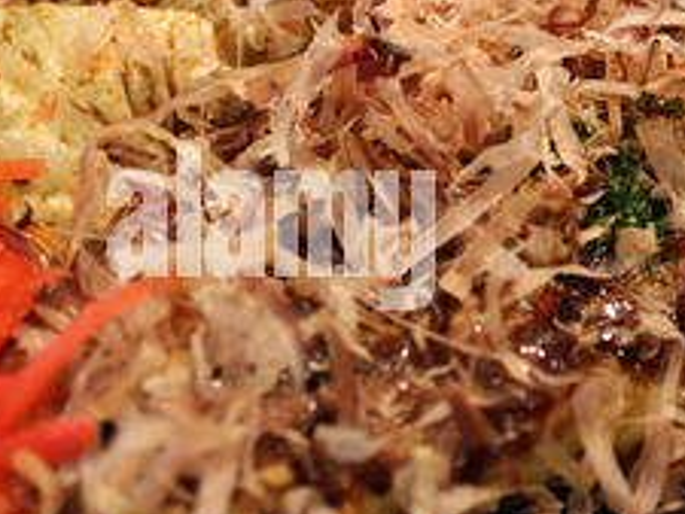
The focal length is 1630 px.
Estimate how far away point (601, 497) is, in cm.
30.8
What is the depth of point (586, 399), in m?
0.30
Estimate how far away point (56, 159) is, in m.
0.35
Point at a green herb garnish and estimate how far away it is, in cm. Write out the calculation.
Pixel: (625, 199)
Edges: (604, 253), (631, 144)
Span in pixels = √((631 - 604)² + (253 - 144)²) = 112 px
Real span ≈ 2.3 cm
Depth = focal length × real span / span in pixels = 1630 × 2.3 / 112 = 33.5 cm
